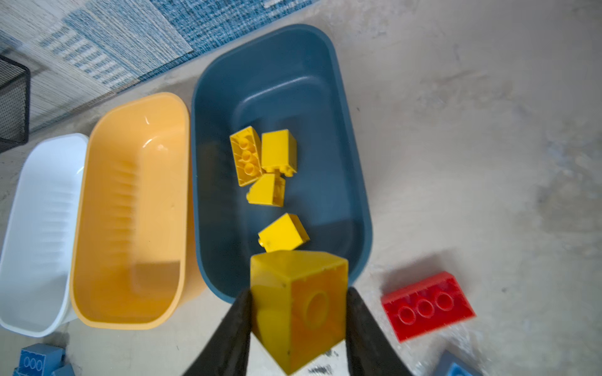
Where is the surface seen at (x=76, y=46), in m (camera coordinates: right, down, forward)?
(-0.348, -0.205, 0.332)

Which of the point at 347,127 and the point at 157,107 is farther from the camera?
the point at 157,107

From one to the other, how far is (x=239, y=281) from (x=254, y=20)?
35.5cm

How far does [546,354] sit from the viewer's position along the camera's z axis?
0.168m

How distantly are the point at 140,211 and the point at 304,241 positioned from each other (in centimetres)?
26.1

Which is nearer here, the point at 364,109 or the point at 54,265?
the point at 364,109

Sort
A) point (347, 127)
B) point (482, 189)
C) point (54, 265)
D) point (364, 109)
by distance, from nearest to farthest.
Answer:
point (347, 127) → point (482, 189) → point (364, 109) → point (54, 265)

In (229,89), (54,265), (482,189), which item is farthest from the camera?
(54,265)

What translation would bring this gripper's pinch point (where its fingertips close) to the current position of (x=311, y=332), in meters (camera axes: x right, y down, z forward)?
(0.006, 0.000, -0.018)

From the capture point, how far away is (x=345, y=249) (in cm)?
22.1

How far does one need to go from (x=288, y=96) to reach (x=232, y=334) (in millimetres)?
255

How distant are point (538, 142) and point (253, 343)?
340mm

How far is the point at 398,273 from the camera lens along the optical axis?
20.8 cm

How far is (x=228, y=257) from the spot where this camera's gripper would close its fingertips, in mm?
151

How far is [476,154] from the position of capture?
0.205 meters

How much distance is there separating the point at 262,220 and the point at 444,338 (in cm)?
20.6

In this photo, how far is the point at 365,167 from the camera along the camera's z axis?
23.3 cm

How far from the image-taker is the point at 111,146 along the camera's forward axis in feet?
0.964

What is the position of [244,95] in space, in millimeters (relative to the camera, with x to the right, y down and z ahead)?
(-70, -112, 280)

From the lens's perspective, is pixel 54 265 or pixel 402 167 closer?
pixel 402 167

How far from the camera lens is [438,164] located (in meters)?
0.213

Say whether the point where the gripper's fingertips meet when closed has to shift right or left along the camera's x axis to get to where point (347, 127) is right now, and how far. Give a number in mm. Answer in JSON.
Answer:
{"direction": "right", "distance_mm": 43}

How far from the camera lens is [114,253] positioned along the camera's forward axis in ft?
0.932

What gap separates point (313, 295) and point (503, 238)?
20.9 centimetres

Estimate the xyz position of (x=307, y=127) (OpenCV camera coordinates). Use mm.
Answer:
(12, -67, 259)

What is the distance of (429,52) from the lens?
234mm

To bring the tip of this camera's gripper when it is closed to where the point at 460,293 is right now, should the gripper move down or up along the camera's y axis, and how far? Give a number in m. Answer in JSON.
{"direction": "down", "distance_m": 0.032}
